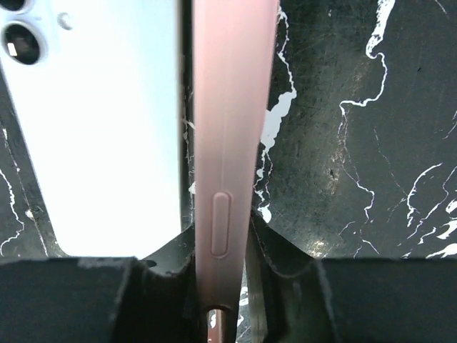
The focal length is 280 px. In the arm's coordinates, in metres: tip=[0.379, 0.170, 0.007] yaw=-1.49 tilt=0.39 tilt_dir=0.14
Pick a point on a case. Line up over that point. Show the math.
Case: at (223, 107)
Where the gripper would land: (228, 210)
Offset right in the image ≈ 0.003 m
Offset up in the image ≈ 0.075 m
Image right, in the arm's axes = (cos(yaw), sin(yaw)) = (cos(-1.49), sin(-1.49)) = (0.081, -0.997)
Image up, in the arm's axes = (-sin(yaw), cos(yaw)) = (0.997, 0.081)
Move = offset right · image right + offset up · image up = 0.003 · (0.081, -0.997) + 0.075 · (0.997, 0.081) = (0.075, 0.003) m
New position = tip + move = (0.379, 0.170) + (0.075, 0.003) = (0.454, 0.173) m
Length of the move = √(0.075² + 0.003²) = 0.075 m
Lined up to begin with (within 0.02 m)? 0.075 ≥ 0.02, so no
